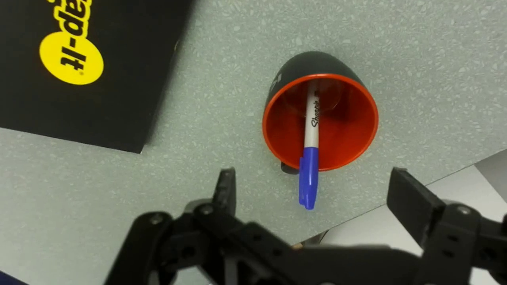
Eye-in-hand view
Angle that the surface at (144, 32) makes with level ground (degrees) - 19°
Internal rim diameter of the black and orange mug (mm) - 83 millimeters
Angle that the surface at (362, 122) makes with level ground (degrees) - 85°
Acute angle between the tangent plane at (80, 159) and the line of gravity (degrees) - 90°
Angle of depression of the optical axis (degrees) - 55°
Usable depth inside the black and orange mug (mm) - 74 millimeters
